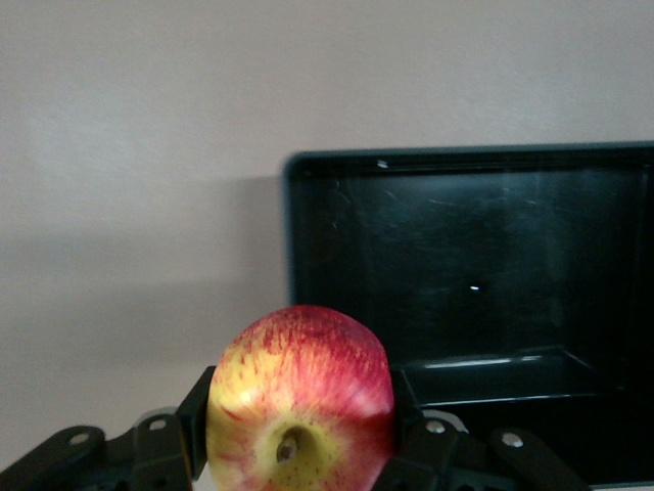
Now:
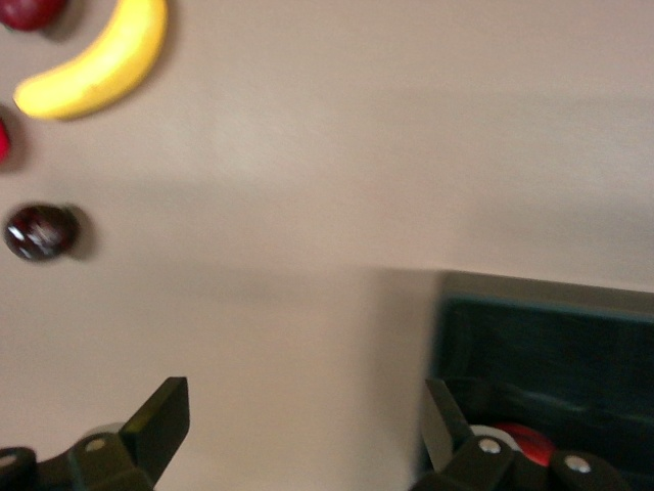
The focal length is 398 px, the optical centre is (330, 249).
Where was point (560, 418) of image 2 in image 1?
[442, 308]
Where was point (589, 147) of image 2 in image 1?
[421, 27]
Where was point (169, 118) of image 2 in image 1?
out of view
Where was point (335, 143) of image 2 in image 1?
[164, 45]
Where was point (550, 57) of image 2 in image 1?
out of view
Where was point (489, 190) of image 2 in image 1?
[337, 81]
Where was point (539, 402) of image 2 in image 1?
[420, 296]
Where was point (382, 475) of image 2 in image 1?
hidden
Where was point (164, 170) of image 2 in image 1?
out of view
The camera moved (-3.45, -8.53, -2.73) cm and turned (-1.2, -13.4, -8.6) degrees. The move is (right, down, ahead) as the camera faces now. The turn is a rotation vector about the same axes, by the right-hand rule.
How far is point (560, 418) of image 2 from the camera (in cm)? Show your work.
In image 1: (442, 308)
Lens distortion: small
Corrected for the turn = (442, 308) rotated by (1.2, 13.4, 8.6) degrees = (540, 330)
Disparity in y = 330 - 418 = -88 px
Pixels from centre = 330 - 249 = 81 px
Depth = (focal length * move down - pixels from centre * move ahead) / disparity = (398 * (-8.53) - 81 * (-2.73)) / (-88) = (-3394.94 - (-221.13)) / (-88) = -3173.81 / (-88) = 36.1 cm
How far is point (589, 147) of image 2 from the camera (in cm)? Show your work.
In image 1: (421, 27)
Lens distortion: small
Corrected for the turn = (421, 27) rotated by (1.2, 13.4, 8.6) degrees = (566, 19)
Disparity in y = 19 - 147 = -128 px
Pixels from centre = 19 - 249 = -230 px
Depth = (focal length * move down - pixels from centre * move ahead) / disparity = (398 * (-8.53) - (-230) * (-2.73)) / (-128) = (-3394.94 - 627.9) / (-128) = -4022.84 / (-128) = 31.4 cm
